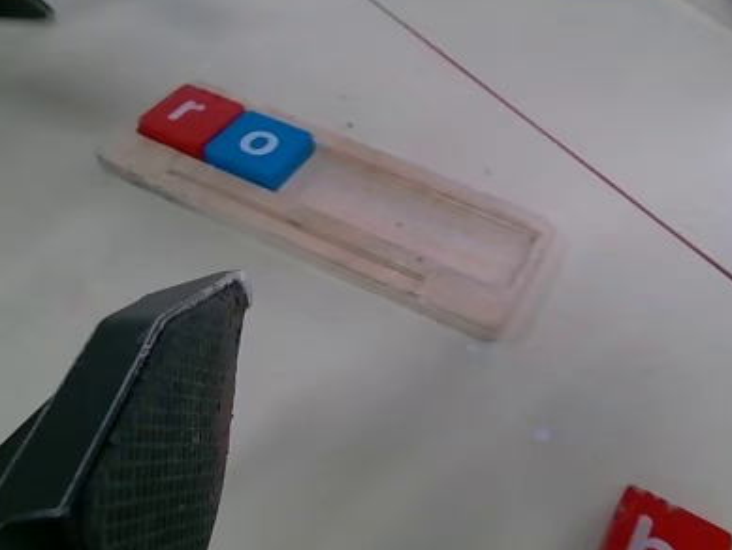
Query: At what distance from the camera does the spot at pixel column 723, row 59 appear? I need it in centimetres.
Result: The range from the camera to the spot at pixel column 723, row 59 is 37.3 centimetres.
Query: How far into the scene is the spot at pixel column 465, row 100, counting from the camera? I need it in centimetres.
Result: Looking through the camera, the spot at pixel column 465, row 100 is about 31.4 centimetres away.
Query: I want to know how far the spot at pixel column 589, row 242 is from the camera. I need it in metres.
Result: The camera sees the spot at pixel column 589, row 242 at a depth of 0.267 metres.
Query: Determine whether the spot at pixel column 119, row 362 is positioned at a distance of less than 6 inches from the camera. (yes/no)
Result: yes
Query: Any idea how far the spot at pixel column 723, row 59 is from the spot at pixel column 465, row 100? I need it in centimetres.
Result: The 3D distance between the spot at pixel column 723, row 59 and the spot at pixel column 465, row 100 comes to 16.2 centimetres.
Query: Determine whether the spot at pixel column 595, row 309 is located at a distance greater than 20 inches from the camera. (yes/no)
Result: no
